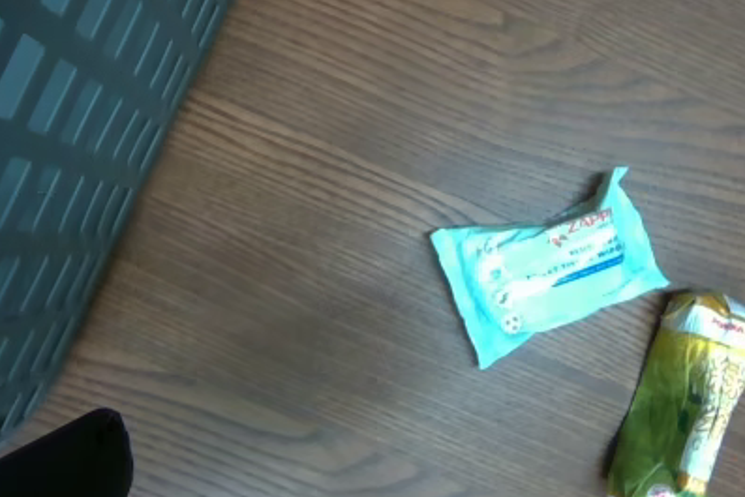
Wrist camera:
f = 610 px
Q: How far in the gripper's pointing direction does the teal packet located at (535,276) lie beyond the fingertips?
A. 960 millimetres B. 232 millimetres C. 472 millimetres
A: B.
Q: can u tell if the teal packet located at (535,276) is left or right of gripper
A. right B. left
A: A.
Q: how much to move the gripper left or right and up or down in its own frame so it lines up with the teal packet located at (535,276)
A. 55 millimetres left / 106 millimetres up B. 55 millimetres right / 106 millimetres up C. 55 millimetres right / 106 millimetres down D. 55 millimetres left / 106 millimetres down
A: C.
